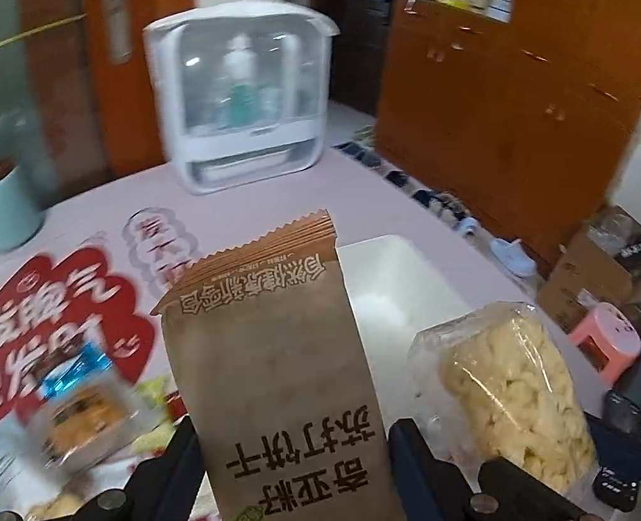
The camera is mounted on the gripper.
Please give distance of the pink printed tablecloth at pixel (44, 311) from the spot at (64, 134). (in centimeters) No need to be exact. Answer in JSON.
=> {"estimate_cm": 37}
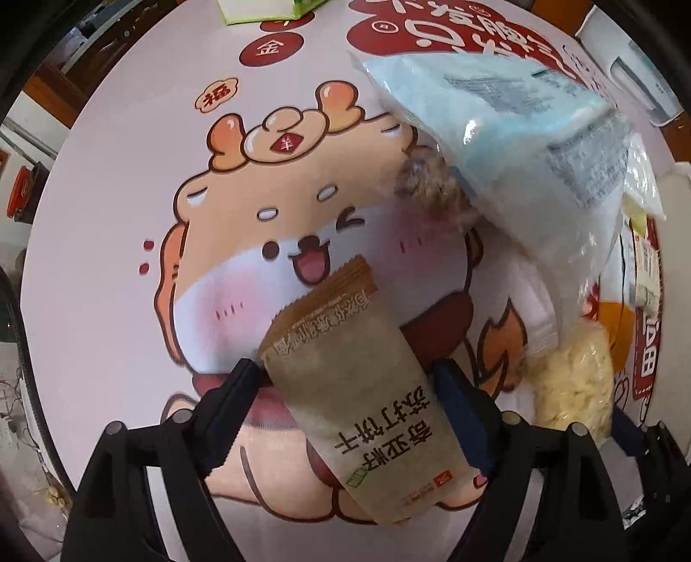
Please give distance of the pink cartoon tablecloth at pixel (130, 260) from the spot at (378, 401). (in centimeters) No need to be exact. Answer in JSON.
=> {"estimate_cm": 16}
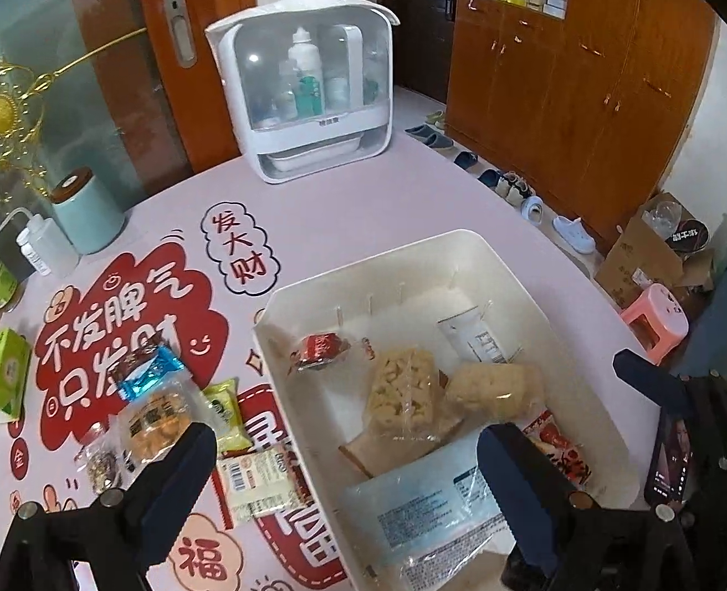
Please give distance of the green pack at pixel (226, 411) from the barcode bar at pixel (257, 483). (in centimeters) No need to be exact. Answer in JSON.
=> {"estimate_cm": 8}
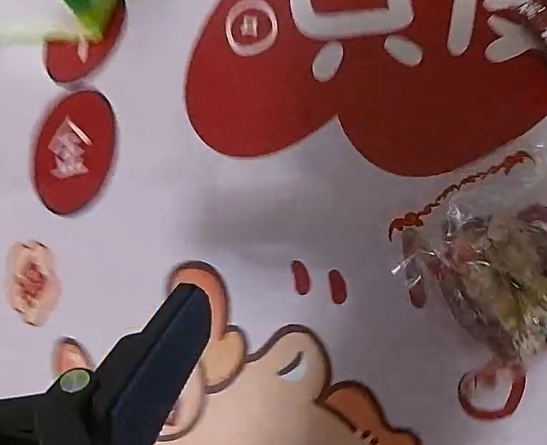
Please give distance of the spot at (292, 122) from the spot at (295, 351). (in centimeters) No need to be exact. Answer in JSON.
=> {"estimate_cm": 10}
